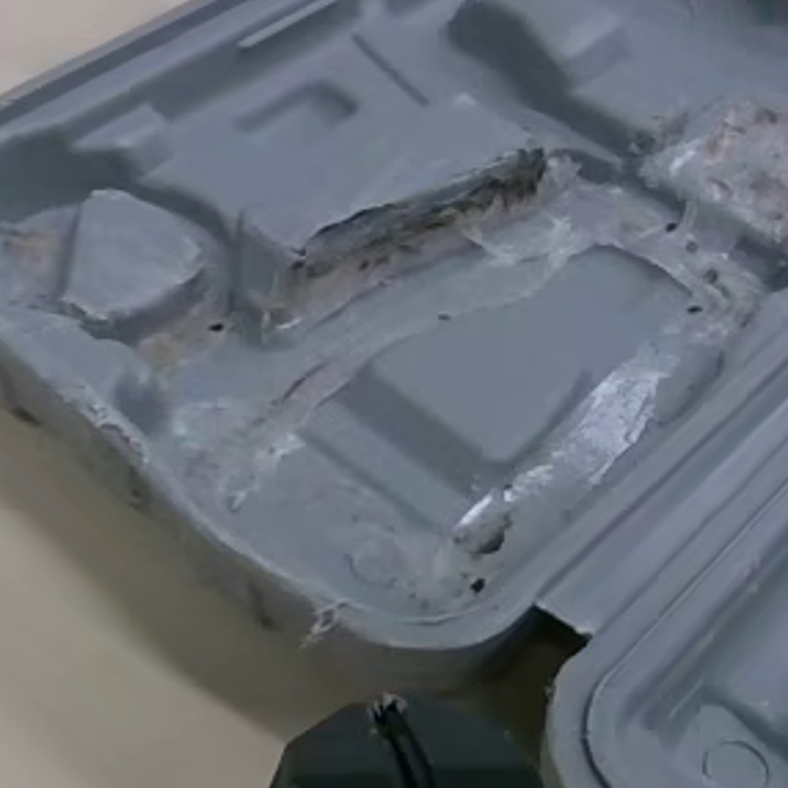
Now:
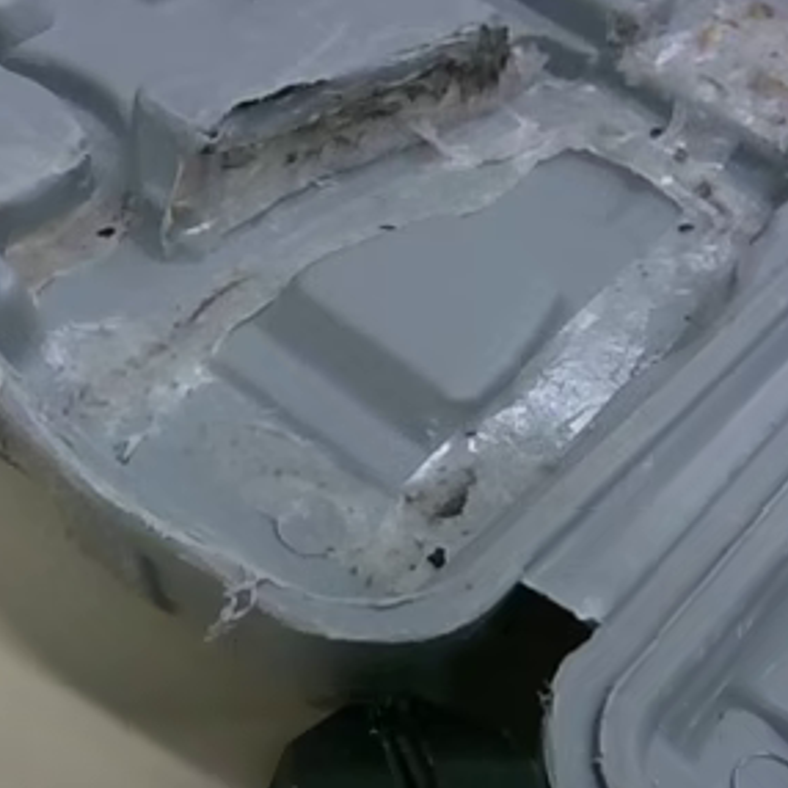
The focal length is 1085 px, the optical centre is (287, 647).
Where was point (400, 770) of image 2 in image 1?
on the gripper
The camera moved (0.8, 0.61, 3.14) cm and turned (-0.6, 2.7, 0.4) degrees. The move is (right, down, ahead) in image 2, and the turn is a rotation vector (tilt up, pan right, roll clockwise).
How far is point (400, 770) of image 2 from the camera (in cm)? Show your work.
In image 1: it moves with the camera, so can't triangulate
Estimated depth ≈ 7.7 cm
